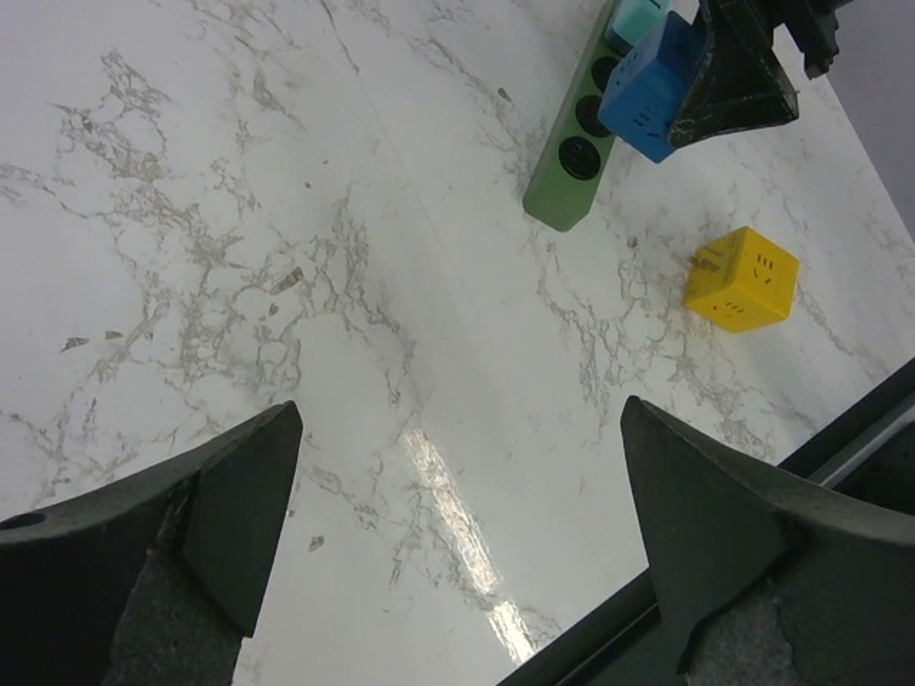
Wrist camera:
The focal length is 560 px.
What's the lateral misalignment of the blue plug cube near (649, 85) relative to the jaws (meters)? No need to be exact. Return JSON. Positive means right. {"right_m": 0.12}
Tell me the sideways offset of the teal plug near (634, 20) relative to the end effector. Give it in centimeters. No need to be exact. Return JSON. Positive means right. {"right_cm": 14}
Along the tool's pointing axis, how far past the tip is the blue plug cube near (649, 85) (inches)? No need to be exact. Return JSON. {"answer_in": 11}
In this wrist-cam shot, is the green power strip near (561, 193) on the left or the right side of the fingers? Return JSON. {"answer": "right"}
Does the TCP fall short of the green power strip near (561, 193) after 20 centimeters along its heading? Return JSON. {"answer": true}
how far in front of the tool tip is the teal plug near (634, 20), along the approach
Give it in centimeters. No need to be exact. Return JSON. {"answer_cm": 40}
